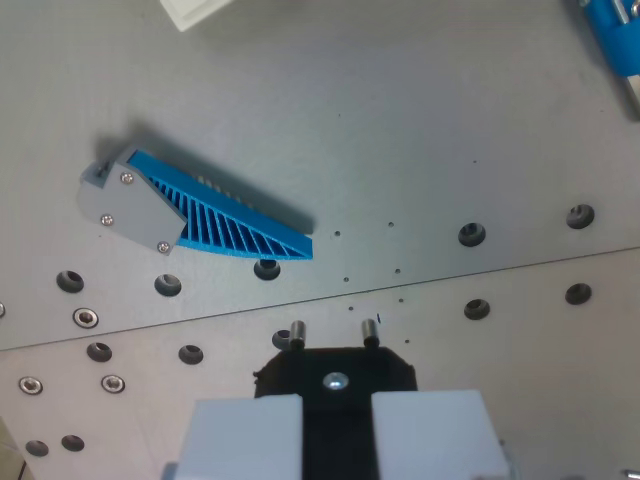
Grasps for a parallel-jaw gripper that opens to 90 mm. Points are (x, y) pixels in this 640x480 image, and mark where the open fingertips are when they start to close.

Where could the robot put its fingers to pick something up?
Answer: [[181, 253], [224, 175]]

